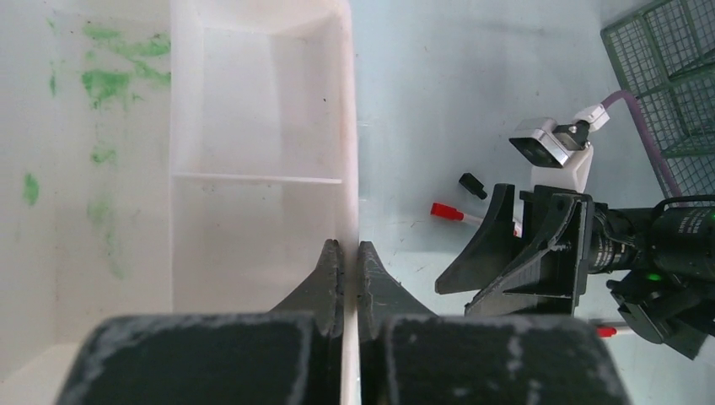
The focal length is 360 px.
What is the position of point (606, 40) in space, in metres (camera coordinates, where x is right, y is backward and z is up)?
(0.299, -0.434, 0.197)

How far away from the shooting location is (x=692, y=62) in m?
0.465

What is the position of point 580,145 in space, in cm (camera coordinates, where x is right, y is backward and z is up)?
(17.4, -28.3, 4.6)

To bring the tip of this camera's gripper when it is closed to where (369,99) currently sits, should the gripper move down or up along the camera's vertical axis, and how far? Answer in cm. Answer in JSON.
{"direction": "up", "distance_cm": 12.3}

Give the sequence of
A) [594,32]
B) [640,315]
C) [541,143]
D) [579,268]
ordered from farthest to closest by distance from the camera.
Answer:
[594,32], [640,315], [541,143], [579,268]

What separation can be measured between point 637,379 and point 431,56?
19.08 inches

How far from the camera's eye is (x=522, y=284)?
0.906 feet

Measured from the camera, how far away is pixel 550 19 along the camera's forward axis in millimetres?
416

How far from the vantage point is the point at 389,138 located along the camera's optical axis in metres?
0.373

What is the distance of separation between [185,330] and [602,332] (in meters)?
0.530

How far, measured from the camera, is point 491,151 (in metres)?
0.402

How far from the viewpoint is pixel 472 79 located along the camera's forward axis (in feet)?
1.293

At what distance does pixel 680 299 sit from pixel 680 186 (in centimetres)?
26.0

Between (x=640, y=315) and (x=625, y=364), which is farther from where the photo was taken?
(x=625, y=364)

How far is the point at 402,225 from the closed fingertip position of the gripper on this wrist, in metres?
0.235

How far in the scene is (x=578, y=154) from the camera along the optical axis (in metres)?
0.288

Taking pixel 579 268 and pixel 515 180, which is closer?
pixel 579 268

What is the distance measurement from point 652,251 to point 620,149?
20.9 cm

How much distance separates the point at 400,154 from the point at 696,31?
43.8 centimetres

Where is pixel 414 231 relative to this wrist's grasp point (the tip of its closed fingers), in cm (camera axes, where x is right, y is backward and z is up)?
(6.0, -23.4, -1.1)

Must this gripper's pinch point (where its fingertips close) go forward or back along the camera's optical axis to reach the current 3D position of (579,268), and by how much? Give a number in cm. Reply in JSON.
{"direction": "forward", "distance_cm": 11.9}

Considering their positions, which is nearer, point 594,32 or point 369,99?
point 369,99

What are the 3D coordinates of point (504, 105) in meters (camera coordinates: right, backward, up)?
(0.163, -0.405, 0.110)

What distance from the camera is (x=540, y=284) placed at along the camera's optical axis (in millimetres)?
278

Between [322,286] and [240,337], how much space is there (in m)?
0.062

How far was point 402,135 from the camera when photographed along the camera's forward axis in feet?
1.235

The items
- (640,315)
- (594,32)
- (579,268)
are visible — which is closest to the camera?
(579,268)
